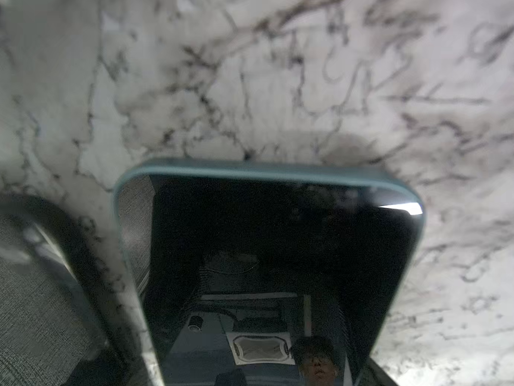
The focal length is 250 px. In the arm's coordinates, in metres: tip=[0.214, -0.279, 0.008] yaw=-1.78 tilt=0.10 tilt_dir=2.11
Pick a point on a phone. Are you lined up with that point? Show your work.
Phone: at (264, 342)
Where the gripper would land: (247, 357)
Gap right in the picture ≈ 0.006 m
Gap up in the picture ≈ 0.019 m
Picture right, in the arm's axes = (cos(yaw), sin(yaw)) = (cos(-1.78), sin(-1.78)) = (-0.208, -0.978)
Picture up, in the arm's axes = (-sin(yaw), cos(yaw)) = (0.978, -0.208)
Move = gap right × picture right + gap up × picture up = 0.006 × (-0.208, -0.978) + 0.019 × (0.978, -0.208) = (0.017, -0.010) m
New position = tip + move = (0.214, -0.279) + (0.017, -0.010) = (0.231, -0.289) m
Length of the move = √(0.017² + (-0.010)²) = 0.01972 m
Lined up (within 0.02 m)? 0.01972 < 0.02, so yes
